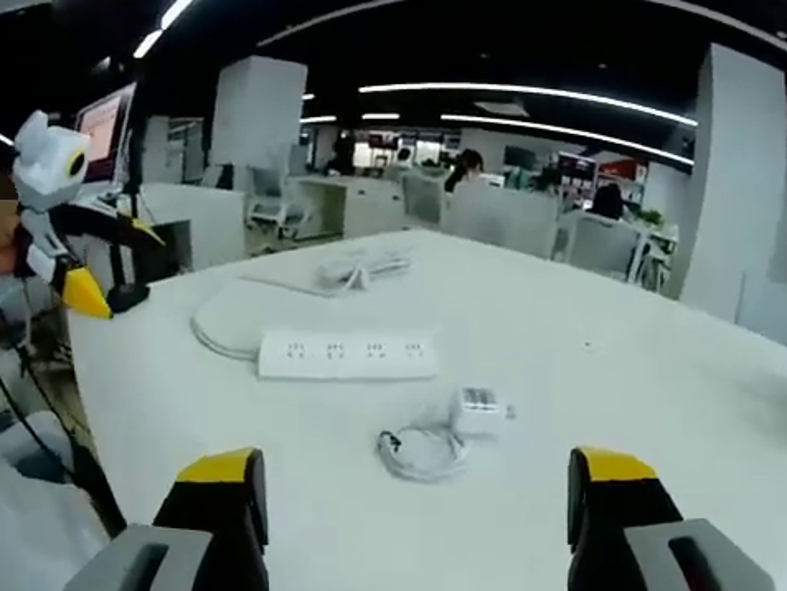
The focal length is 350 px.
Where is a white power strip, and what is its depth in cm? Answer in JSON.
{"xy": [291, 355], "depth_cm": 36.9}
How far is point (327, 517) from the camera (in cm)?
21.5
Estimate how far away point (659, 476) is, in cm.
26.2
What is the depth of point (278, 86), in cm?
376.9
